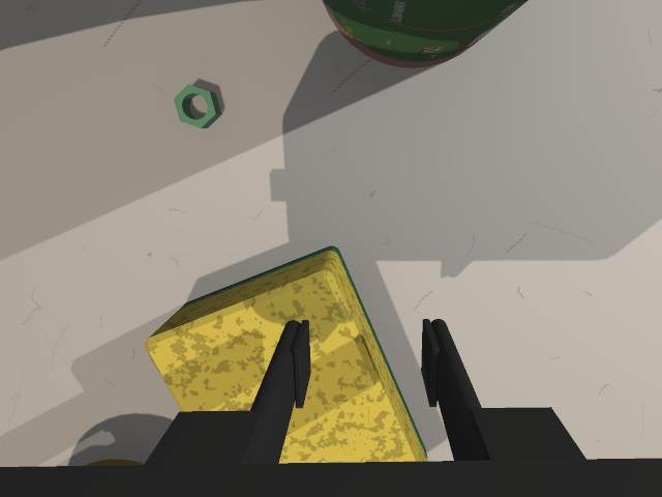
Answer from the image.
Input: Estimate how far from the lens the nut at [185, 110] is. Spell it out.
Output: sixteen centimetres
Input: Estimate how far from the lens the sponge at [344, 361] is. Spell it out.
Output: fifteen centimetres
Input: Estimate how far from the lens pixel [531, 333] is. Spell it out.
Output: eighteen centimetres
